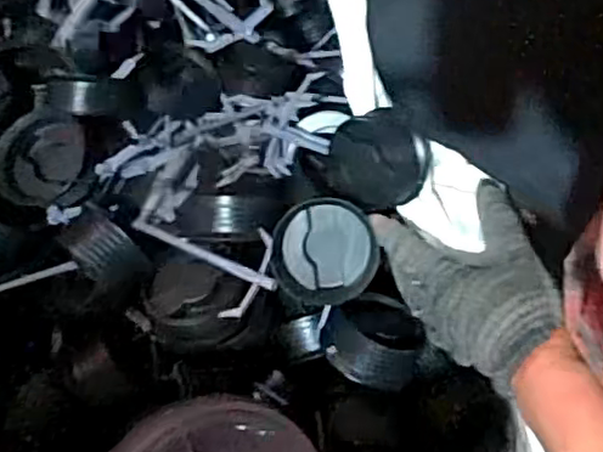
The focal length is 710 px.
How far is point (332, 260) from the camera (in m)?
0.499
